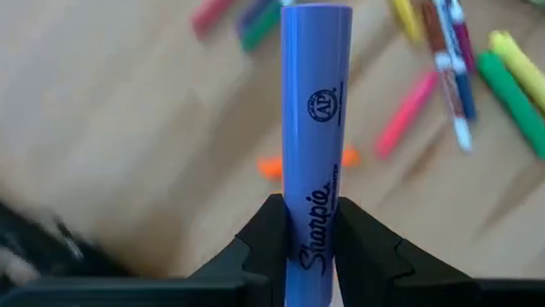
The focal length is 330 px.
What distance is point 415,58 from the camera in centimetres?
28.5

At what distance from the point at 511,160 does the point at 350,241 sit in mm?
314

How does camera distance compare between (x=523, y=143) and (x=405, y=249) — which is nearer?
(x=405, y=249)

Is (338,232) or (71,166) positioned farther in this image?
(71,166)

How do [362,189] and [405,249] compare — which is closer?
[405,249]

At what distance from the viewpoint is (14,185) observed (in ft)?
0.910

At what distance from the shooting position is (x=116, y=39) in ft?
0.871

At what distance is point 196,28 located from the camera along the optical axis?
267 millimetres

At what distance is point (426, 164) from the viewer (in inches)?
11.83

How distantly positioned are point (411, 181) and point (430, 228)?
53mm

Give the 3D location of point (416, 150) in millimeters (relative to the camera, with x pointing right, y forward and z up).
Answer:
(134, 298, 2)

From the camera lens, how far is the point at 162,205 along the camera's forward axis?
11.36 inches

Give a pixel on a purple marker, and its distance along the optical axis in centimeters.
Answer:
(314,144), 8.1 centimeters

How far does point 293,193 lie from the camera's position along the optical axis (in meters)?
0.087

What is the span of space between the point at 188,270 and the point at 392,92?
0.246 meters

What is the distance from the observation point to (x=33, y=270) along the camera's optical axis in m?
0.271

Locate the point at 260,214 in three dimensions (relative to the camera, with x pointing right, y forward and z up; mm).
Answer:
(-3, 89, -17)

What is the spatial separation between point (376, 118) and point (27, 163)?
30.1 cm
